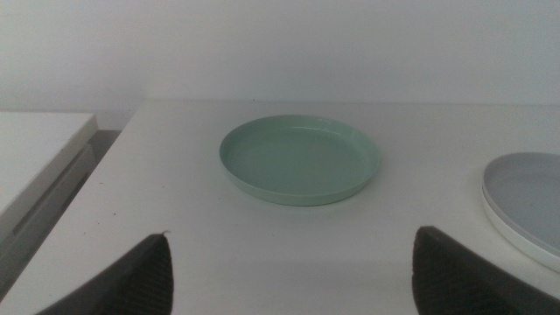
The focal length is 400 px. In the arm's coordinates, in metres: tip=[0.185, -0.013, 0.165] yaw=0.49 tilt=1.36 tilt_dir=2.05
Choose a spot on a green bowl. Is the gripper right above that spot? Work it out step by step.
Green bowl: pixel (299, 159)
Going straight down, the gripper lands: below the image
Gap right in the image ~ 0.031 m
Gap up in the image ~ 0.317 m
Image right, in the arm's axes = (cos(yaw), sin(yaw)) = (cos(0.49), sin(0.49)) = (0.882, 0.471)
Image up, in the arm's axes = (-sin(yaw), cos(yaw)) = (-0.471, 0.882)
Move = gap right * image right + gap up * image up = 0.031 * (0.882, 0.471) + 0.317 * (-0.471, 0.882) = (-0.122, 0.294) m
Target = tip + move = (0.185, -0.013) + (-0.122, 0.294) = (0.063, 0.281) m
Distance to move = sqrt((-0.122)**2 + 0.294**2) = 0.318 m
Lined up (within 0.02 m)? 0.318 >= 0.02, so no
